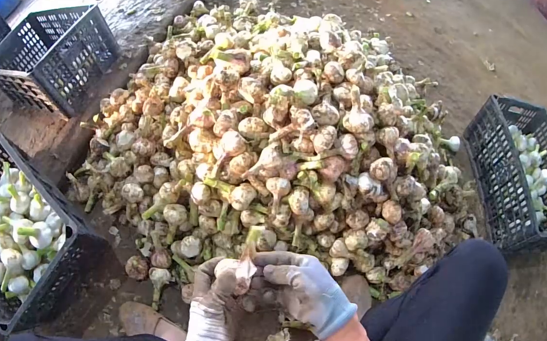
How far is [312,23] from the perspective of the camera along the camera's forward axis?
2.595ft

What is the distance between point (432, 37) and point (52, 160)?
1.488 m

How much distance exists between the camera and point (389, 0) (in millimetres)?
1197

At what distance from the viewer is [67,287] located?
548 mm

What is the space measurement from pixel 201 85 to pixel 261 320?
0.564 m

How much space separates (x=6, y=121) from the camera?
74.6 cm

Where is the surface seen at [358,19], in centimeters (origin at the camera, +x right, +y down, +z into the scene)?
(37.2, -66.4, 114.3)

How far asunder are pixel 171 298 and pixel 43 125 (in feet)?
2.171

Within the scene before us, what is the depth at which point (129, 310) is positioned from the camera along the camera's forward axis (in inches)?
22.20

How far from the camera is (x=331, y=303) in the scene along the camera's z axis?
1.091ft

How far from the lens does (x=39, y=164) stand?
26.14 inches

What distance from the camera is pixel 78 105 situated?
732mm

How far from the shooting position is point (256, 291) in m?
0.395

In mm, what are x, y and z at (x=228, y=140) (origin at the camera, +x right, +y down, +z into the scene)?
(-84, -59, 563)

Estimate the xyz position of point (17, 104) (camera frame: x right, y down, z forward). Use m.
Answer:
(-0.907, -0.290, 0.767)
